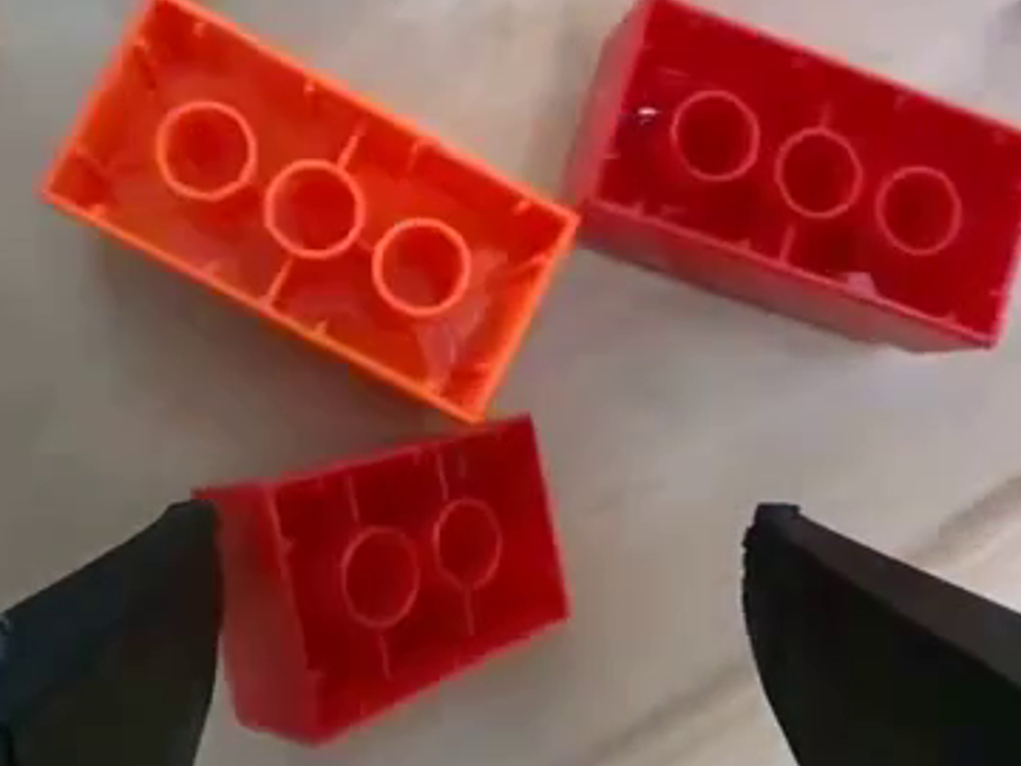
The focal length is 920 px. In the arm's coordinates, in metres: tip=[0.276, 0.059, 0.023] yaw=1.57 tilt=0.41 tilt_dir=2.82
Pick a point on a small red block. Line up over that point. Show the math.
Small red block: pixel (389, 560)
Spot straight below the gripper: (461, 528)
Offset right in the image ~ -0.010 m
Offset up in the image ~ -0.004 m
Image right, in the arm's axes = (cos(yaw), sin(yaw)) = (cos(1.57), sin(1.57)) = (0.001, 1.000)
Image up, in the arm's axes = (-sin(yaw), cos(yaw)) = (-1.000, 0.001)
Move = offset right * image right + offset up * image up = -0.010 * (0.001, 1.000) + (-0.004) * (-1.000, 0.001) = (0.004, -0.010) m
Target = tip + move = (0.276, 0.059) + (0.004, -0.010) = (0.280, 0.049) m
Distance to move = sqrt(0.004**2 + (-0.010)**2) = 0.011 m
Lined up before the move (within 0.02 m)? 0.011 < 0.02, so yes
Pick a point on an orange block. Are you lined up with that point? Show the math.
Orange block: pixel (313, 205)
Spot straight below the gripper: (461, 528)
Offset right in the image ~ -0.020 m
Offset up in the image ~ 0.043 m
Image right, in the arm's axes = (cos(yaw), sin(yaw)) = (cos(1.57), sin(1.57)) = (0.001, 1.000)
Image up, in the arm's axes = (-sin(yaw), cos(yaw)) = (-1.000, 0.001)
Move = offset right * image right + offset up * image up = -0.020 * (0.001, 1.000) + 0.043 * (-1.000, 0.001) = (-0.043, -0.020) m
Target = tip + move = (0.276, 0.059) + (-0.043, -0.020) = (0.233, 0.039) m
Distance to move = sqrt((-0.043)**2 + (-0.020)**2) = 0.047 m
Lined up (within 0.02 m)? 0.047 >= 0.02, so no
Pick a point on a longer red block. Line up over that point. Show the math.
Longer red block: pixel (806, 160)
Spot straight below the gripper: (461, 528)
Offset right in the image ~ 0.051 m
Offset up in the image ~ 0.052 m
Image right, in the arm's axes = (cos(yaw), sin(yaw)) = (cos(1.57), sin(1.57)) = (0.001, 1.000)
Image up, in the arm's axes = (-sin(yaw), cos(yaw)) = (-1.000, 0.001)
Move = offset right * image right + offset up * image up = 0.051 * (0.001, 1.000) + 0.052 * (-1.000, 0.001) = (-0.052, 0.051) m
Target = tip + move = (0.276, 0.059) + (-0.052, 0.051) = (0.224, 0.110) m
Distance to move = sqrt((-0.052)**2 + 0.051**2) = 0.073 m
Lined up before the move (within 0.02 m)? 0.073 >= 0.02, so no
